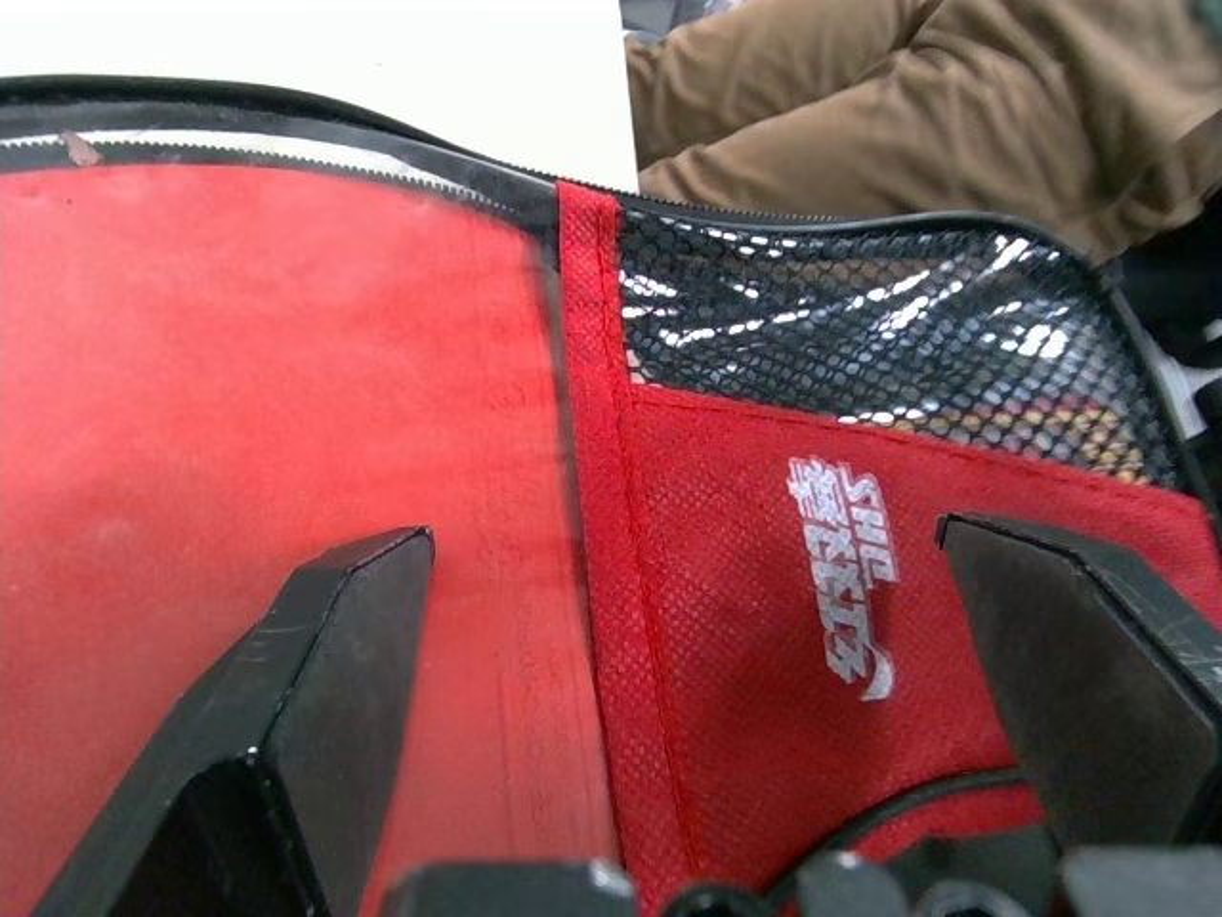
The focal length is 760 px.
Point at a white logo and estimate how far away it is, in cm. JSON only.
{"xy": [842, 507], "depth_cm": 12.6}
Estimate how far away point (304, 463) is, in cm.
11.5
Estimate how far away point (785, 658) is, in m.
0.112
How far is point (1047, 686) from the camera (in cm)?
8.2
